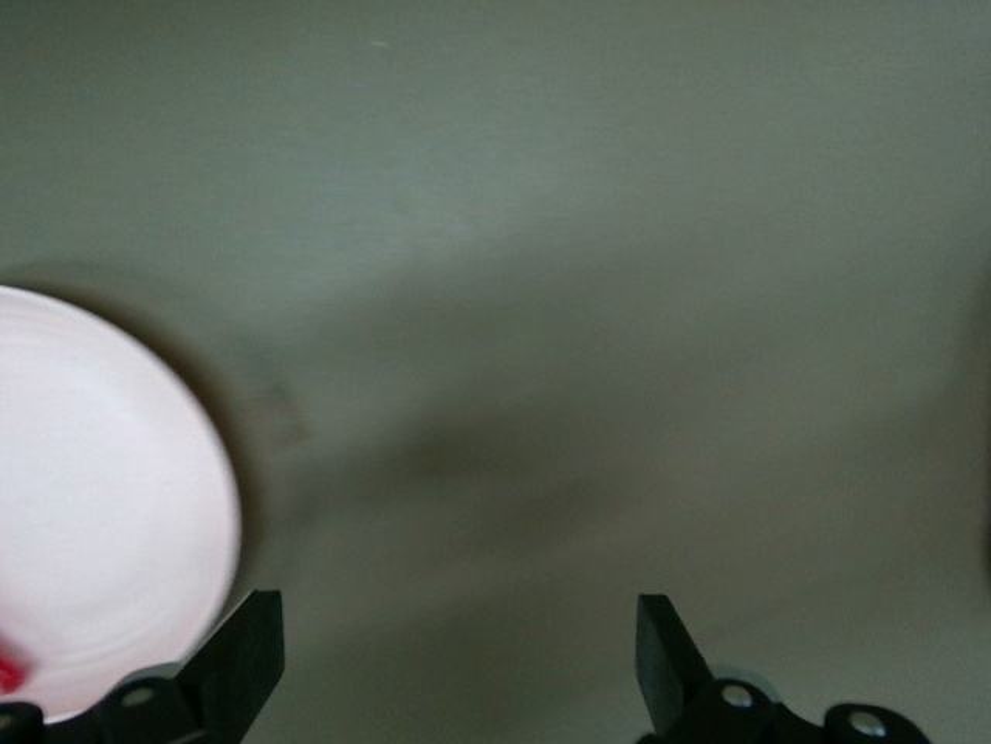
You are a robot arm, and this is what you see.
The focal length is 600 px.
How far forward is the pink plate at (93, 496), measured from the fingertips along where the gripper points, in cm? 10.6 centimeters in the pointing direction.
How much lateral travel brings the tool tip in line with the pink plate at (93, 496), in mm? Around 175 millimeters left.
